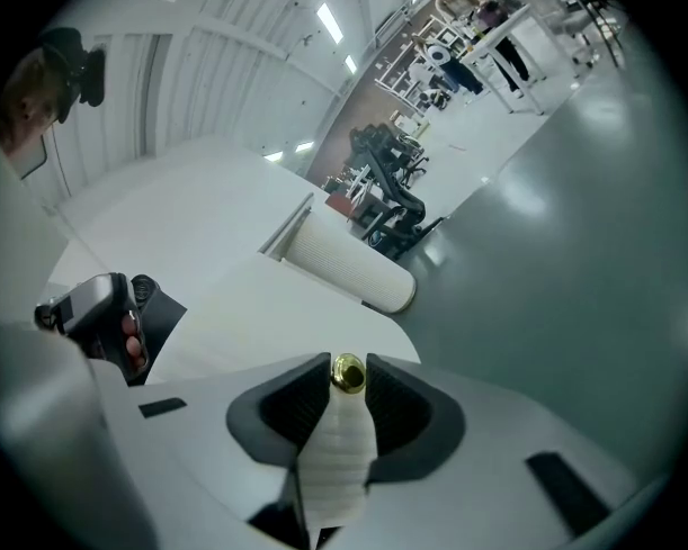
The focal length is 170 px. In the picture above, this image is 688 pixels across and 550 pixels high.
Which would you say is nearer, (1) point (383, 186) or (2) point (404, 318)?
(2) point (404, 318)

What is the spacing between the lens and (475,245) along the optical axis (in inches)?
25.66

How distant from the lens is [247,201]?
1221mm

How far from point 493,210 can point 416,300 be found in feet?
1.98

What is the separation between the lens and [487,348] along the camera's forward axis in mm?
424

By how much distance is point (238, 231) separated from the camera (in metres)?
1.03

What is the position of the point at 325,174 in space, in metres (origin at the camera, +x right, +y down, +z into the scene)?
(-0.548, -2.996, 4.613)

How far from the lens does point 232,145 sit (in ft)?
5.20

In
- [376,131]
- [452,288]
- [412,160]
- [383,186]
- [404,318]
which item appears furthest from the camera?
[412,160]

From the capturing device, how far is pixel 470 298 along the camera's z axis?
0.57m

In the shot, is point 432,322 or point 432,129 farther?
point 432,129

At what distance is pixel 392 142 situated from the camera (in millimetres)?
2049

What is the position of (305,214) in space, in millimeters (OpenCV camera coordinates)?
(-175, -277, 738)

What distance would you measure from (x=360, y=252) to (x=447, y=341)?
21.47 inches

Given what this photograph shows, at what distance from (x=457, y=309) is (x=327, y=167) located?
17.300 ft

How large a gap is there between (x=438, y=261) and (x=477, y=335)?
467 millimetres

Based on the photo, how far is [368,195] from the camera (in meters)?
1.51
